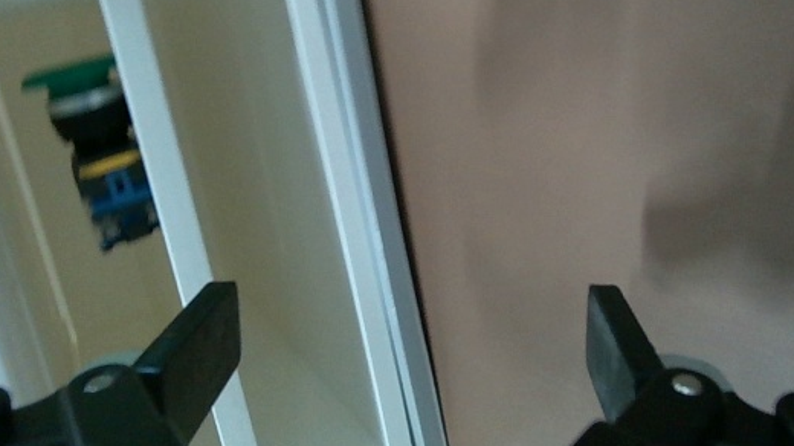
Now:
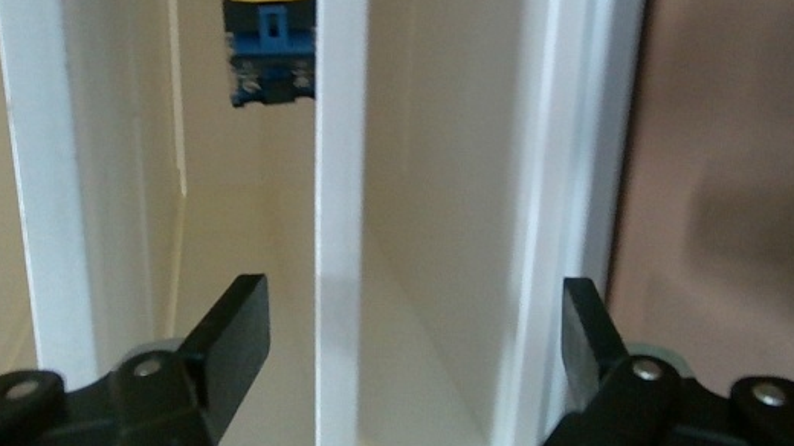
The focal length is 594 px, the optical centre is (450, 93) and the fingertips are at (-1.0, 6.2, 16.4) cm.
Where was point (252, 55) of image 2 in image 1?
[109, 209]
